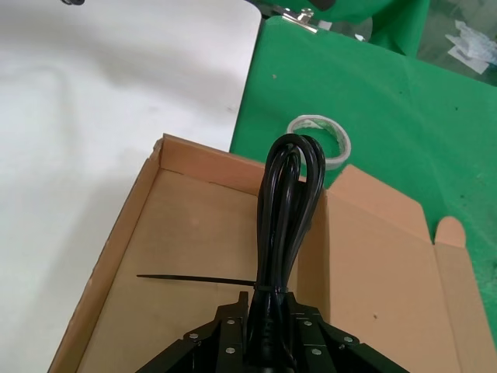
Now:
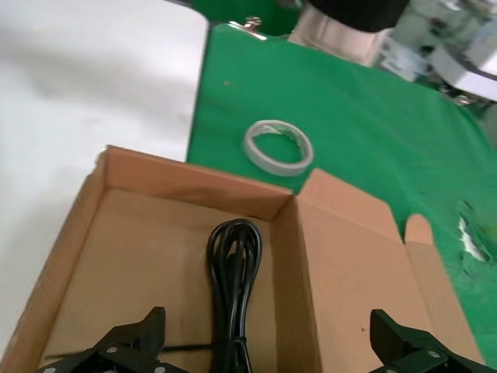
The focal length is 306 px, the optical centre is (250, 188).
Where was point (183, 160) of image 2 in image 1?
[228, 150]
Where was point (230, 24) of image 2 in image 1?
[283, 16]
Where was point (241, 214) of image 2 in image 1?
hidden
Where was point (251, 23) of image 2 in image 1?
[303, 15]
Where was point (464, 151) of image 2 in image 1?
out of view
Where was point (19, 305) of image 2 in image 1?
[90, 257]
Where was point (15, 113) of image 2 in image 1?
[92, 100]
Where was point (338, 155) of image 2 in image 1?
[377, 153]
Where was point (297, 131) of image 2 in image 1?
[337, 127]
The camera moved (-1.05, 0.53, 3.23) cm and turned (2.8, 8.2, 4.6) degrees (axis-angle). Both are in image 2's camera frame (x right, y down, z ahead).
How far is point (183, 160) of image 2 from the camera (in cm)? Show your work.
Match in image 1: (228, 150)
Lens distortion: small
With the camera's turn undone = (228, 150) rotated by (-2.8, -8.2, -4.6) degrees = (181, 168)
Parallax in y = 168 − 160 = 8 px, too small to triangulate
Depth ≈ 35.3 cm
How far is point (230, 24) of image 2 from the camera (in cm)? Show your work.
Match in image 1: (283, 16)
Lens distortion: small
With the camera's turn undone = (283, 16) rotated by (-2.8, -8.2, -4.6) degrees = (226, 35)
Parallax in y = 35 − 24 = 11 px
Pixels from centre = 35 − 188 = -153 px
Depth = (focal length × move down − pixels from centre × move ahead) ÷ parallax = (306 × 0.53 − (-153) × 3.23) ÷ 11 = (162.18 − (-494.19)) ÷ 11 = 656.37 ÷ 11 = 59.7 cm
